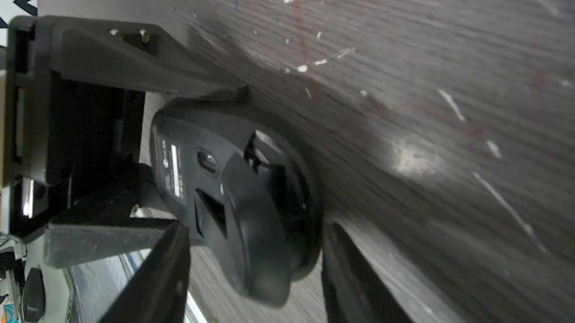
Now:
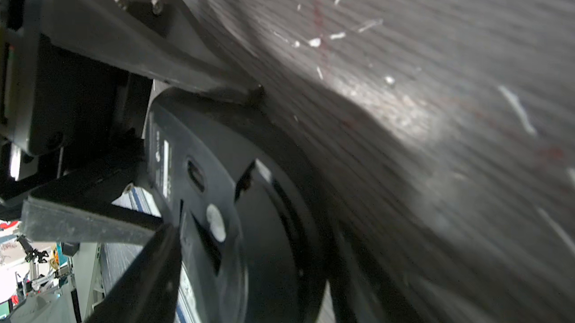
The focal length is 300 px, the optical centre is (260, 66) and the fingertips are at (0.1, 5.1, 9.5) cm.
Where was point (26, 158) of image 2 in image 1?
[39, 193]
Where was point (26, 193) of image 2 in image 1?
[45, 224]
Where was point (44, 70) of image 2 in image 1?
[55, 105]
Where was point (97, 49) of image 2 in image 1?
[104, 75]
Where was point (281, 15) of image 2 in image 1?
[272, 48]
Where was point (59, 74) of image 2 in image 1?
[67, 108]
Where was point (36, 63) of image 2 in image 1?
[48, 98]
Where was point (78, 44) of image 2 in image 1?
[87, 74]
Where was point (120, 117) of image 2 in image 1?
[118, 147]
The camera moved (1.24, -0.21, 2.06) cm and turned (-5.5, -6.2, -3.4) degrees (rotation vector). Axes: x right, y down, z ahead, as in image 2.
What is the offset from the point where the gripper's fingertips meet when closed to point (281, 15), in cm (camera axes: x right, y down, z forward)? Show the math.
Match in image 1: (272, 48)
Lens distortion: small
With the camera's turn undone = (272, 48) rotated by (5.5, 6.2, 3.4) degrees = (307, 20)
Parallax in x = 307 - 281 = 26 px
Pixels from centre = 307 - 260 = 47 px
Depth = (focal length * move right - pixels from centre * move ahead) / parallax = (300 * 1.24 - 47 * 2.06) / 26 = (372 - 96.82) / 26 = 275.18 / 26 = 10.6 cm
Right of the camera = (x - centre x) * depth / focal length = (281 - 260) * 10.6 / 300 = 0.7 cm
Down from the camera = (y - centre y) * depth / focal length = (15 - 66) * 10.6 / 300 = -1.8 cm
From the fingertips = (right, down, depth) - fingertips = (0.7, -1.8, 10.6) - (0.1, 5.1, 9.5) = (0.6, -6.9, 1.1) cm
Between the fingers? no
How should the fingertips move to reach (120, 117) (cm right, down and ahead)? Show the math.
Match in image 1: (118, 147)
Lens distortion: small
With the camera's turn undone = (118, 147) rotated by (5.5, 6.2, 3.4) degrees = (155, 107)
Parallax in x = 155 - 120 = 35 px
Pixels from centre = 155 - 260 = -105 px
Depth = (focal length * move right - pixels from centre * move ahead) / parallax = (300 * 1.24 - (-105) * 2.06) / 35 = (372 - (-216.3)) / 35 = 588.3 / 35 = 16.8 cm
Right of the camera: about -7.8 cm
Down from the camera: about 2.7 cm
From the fingertips = (right, down, depth) - fingertips = (-7.8, 2.7, 16.8) - (0.1, 5.1, 9.5) = (-7.9, -2.4, 7.3) cm
Between the fingers? no
